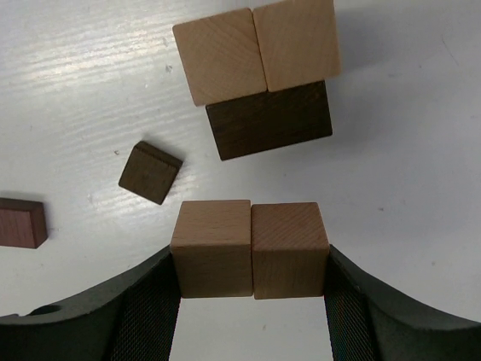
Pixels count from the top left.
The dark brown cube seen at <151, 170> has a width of 1.1 inches.
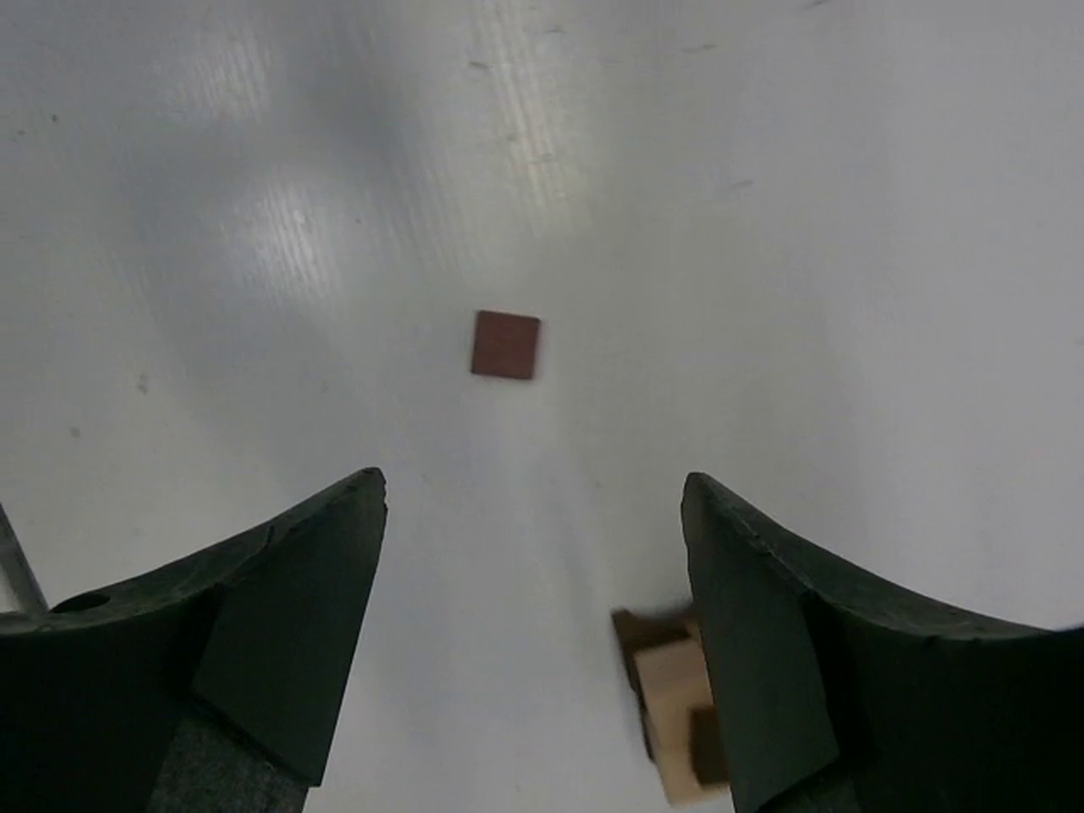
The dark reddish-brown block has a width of 1.1 inches.
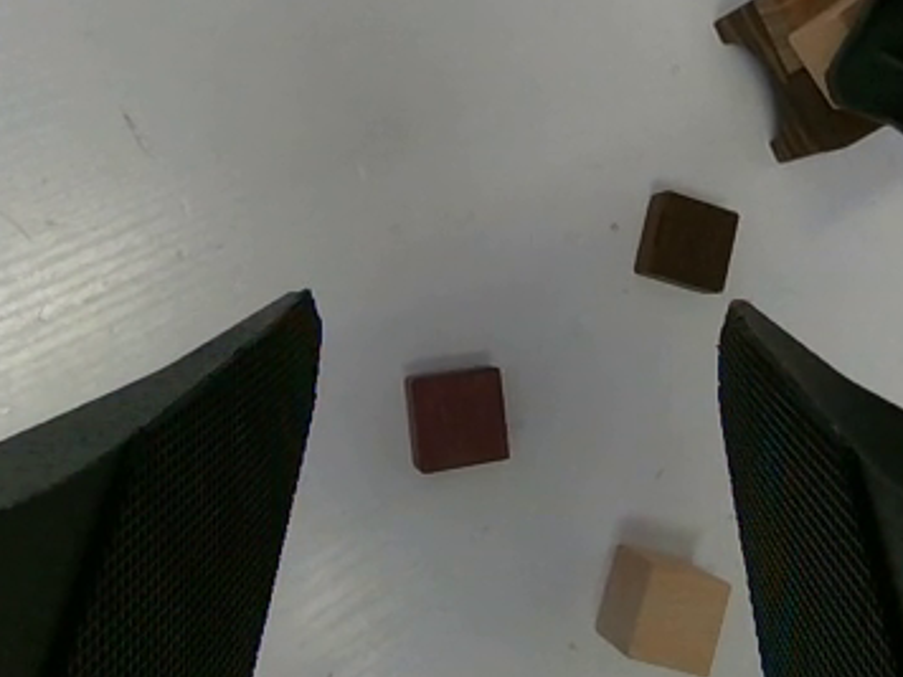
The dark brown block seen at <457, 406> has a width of 1.2 inches.
